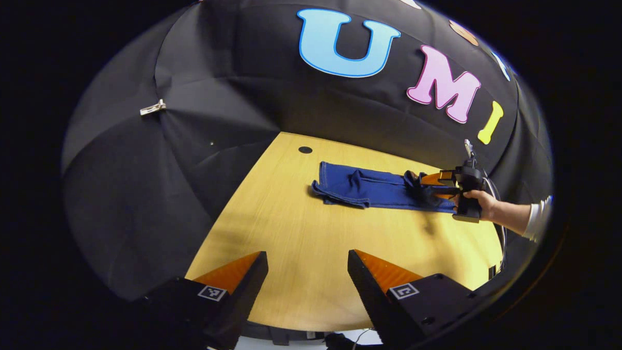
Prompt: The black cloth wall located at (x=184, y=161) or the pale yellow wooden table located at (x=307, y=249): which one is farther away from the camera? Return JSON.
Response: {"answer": "black cloth wall"}

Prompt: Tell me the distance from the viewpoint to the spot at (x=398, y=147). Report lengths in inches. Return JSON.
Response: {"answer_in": 26.2}

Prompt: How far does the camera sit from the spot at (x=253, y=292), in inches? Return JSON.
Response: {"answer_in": 3.5}

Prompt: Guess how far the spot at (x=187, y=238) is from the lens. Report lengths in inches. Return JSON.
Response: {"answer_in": 17.3}

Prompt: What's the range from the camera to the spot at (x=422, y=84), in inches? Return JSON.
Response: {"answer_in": 15.6}

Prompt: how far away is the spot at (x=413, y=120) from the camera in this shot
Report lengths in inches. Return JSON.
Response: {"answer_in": 20.9}

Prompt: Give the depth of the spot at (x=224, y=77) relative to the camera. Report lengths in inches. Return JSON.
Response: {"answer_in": 16.5}

